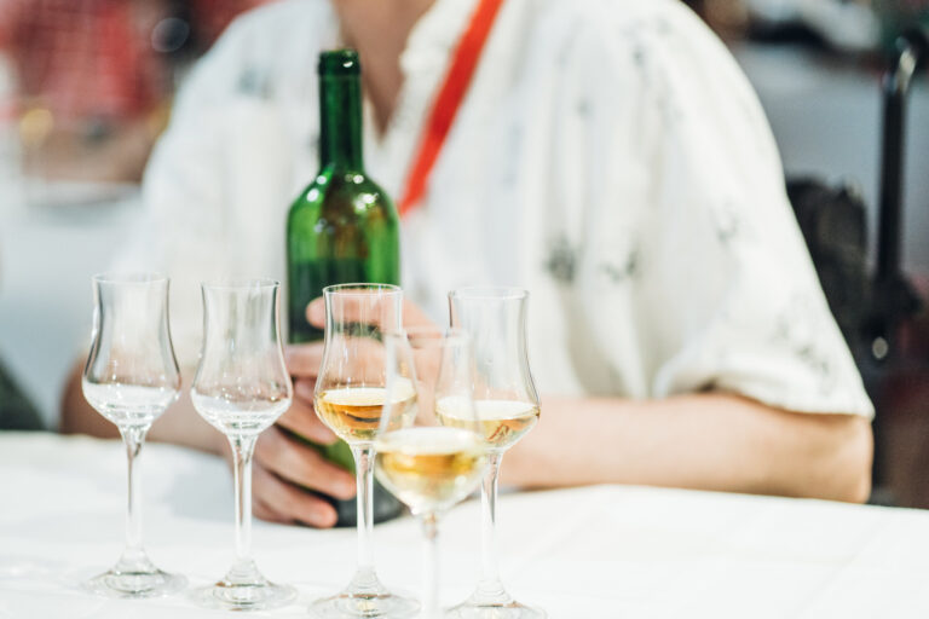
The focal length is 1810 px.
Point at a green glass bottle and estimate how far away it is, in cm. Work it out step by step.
Location: (341, 227)
Opposite edges: (338, 50), (345, 525)
Size in pixels = √((345 - 338)² + (525 - 50)²) = 475 px
True size ≈ 30.2 cm
Distance from the camera = focal length · true size / size in pixels = 1810 · 30.2 / 475 = 115.1 cm
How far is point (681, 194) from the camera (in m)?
1.33
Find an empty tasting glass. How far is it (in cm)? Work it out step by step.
Location: (243, 415)
Opposite edges: (241, 282), (246, 608)
Size in pixels = √((246 - 241)² + (608 - 282)²) = 326 px
True size ≈ 18.0 cm
Distance from the camera = focal length · true size / size in pixels = 1810 · 18.0 / 326 = 99.9 cm
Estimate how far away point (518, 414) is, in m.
0.96
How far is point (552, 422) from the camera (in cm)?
122.3
